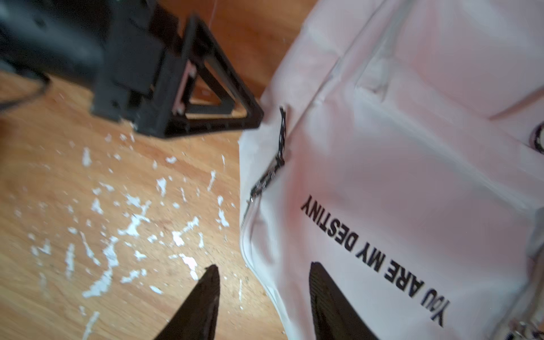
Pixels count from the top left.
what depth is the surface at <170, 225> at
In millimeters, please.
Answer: 220
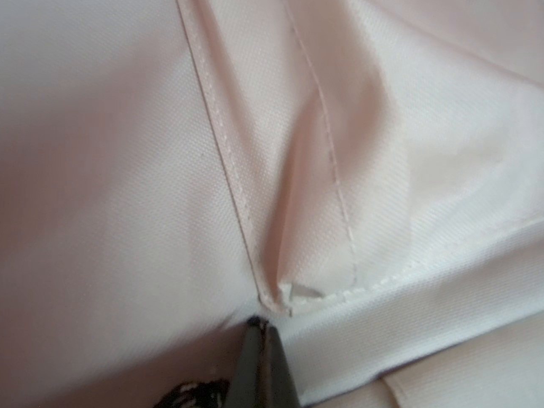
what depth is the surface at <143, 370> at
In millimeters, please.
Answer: 86
